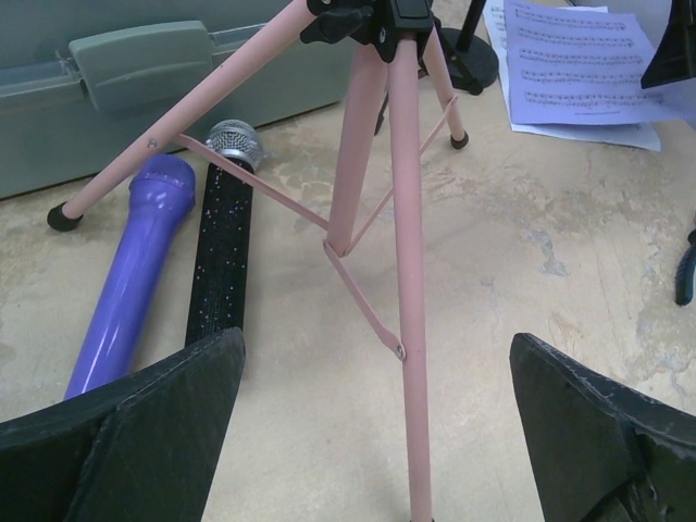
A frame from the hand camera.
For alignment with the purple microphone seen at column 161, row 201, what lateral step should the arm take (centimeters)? Estimate: 17.9 centimeters to the left.
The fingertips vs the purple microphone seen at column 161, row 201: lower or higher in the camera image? In the camera image, the fingertips appear lower than the purple microphone seen at column 161, row 201.
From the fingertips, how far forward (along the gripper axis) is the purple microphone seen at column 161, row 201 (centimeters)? Approx. 19.9 centimeters.
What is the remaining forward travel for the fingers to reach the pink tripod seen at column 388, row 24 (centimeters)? Something like 12.0 centimeters.
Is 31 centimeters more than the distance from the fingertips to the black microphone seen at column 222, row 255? yes
